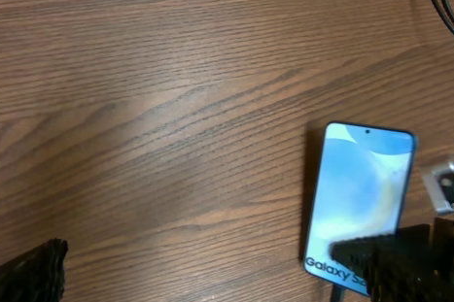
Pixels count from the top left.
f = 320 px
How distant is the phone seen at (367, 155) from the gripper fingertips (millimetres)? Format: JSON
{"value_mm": 227}

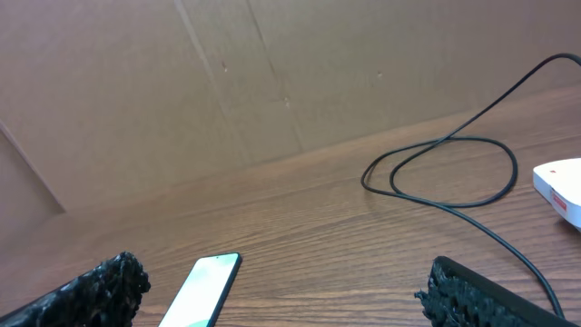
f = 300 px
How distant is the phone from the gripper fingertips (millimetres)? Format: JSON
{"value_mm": 317}

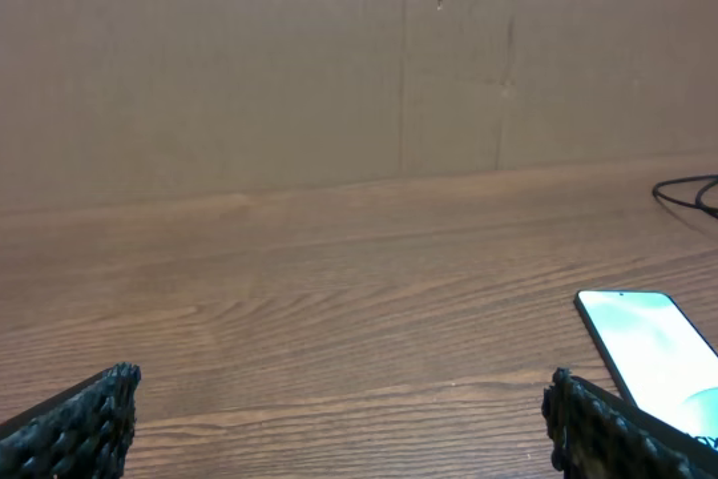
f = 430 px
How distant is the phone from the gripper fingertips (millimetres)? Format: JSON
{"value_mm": 301}

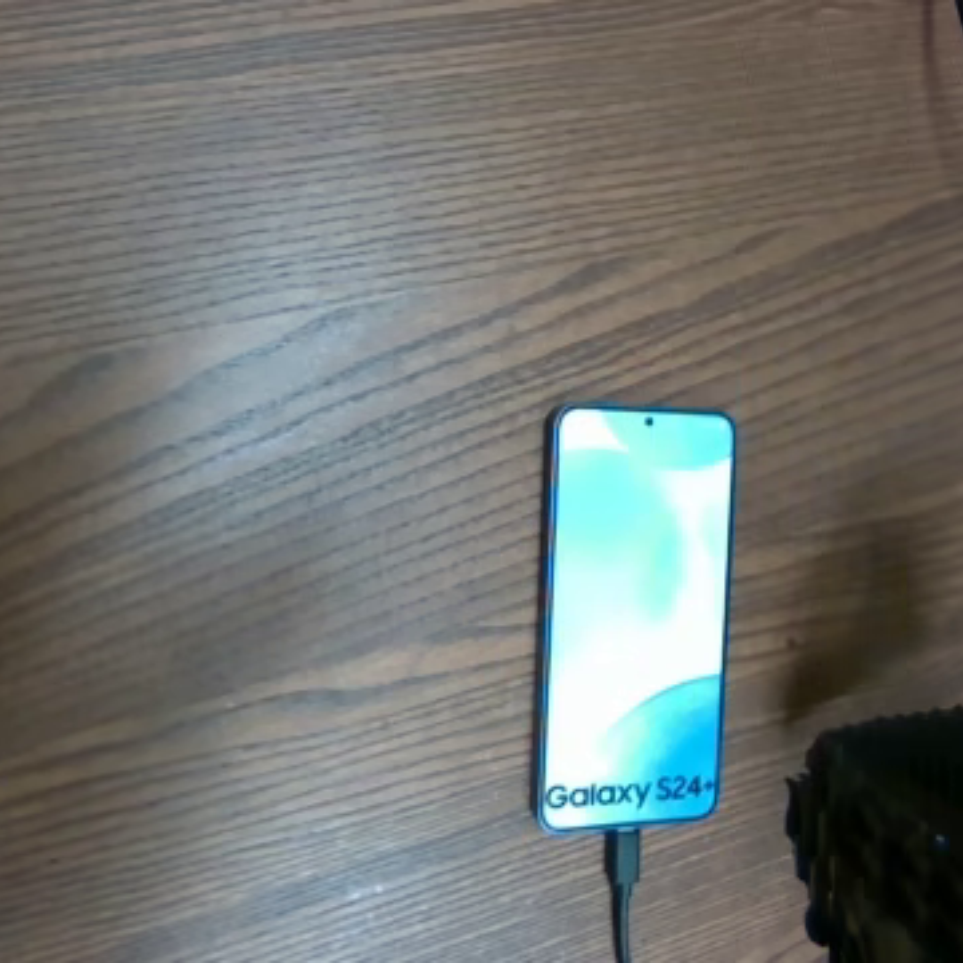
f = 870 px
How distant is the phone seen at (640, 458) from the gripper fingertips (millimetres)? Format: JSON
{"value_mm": 247}

